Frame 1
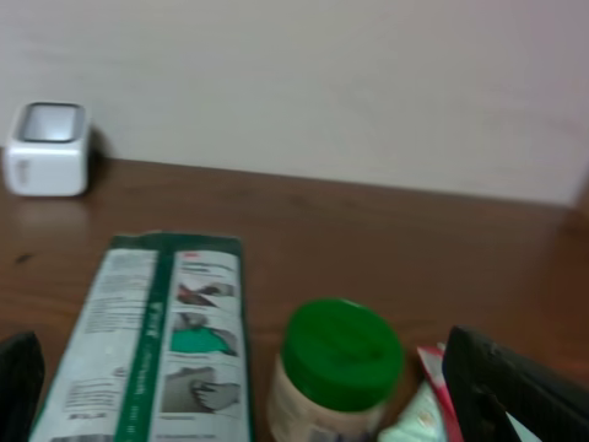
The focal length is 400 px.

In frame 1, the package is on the left.
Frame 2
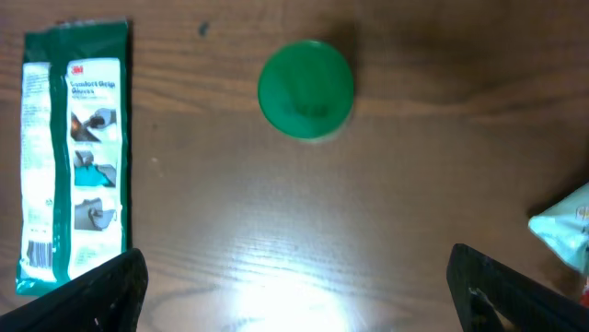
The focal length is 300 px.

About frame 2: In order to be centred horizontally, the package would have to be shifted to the left.
